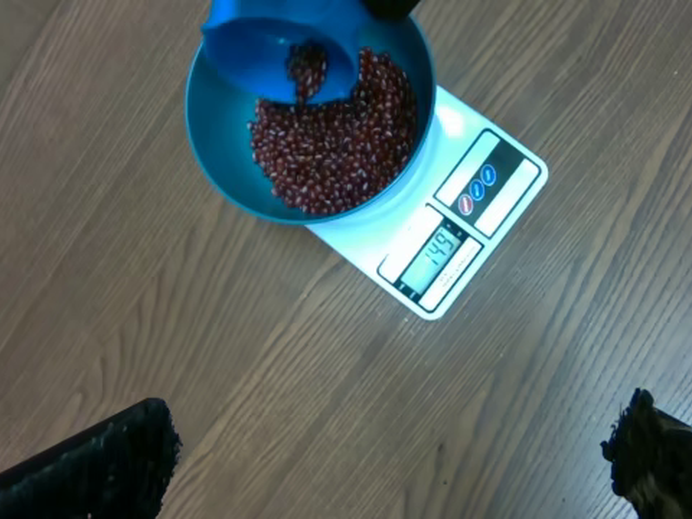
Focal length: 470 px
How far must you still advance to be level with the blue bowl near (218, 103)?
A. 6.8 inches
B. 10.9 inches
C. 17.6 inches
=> B. 10.9 inches
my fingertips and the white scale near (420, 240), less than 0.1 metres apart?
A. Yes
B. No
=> B. No
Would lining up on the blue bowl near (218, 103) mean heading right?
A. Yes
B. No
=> B. No
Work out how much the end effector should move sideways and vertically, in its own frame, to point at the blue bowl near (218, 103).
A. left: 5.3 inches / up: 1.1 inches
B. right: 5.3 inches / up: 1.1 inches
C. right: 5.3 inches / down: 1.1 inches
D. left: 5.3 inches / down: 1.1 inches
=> A. left: 5.3 inches / up: 1.1 inches
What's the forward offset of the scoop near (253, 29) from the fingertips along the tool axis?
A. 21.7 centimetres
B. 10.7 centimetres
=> A. 21.7 centimetres
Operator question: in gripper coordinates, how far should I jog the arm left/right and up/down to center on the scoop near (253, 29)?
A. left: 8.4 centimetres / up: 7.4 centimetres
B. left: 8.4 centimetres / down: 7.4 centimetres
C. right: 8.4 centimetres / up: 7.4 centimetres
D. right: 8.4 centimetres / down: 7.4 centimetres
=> A. left: 8.4 centimetres / up: 7.4 centimetres
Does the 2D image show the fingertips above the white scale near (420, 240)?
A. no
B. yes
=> A. no
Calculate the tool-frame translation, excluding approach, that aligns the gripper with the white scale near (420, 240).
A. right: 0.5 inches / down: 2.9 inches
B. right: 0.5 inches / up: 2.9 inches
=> A. right: 0.5 inches / down: 2.9 inches
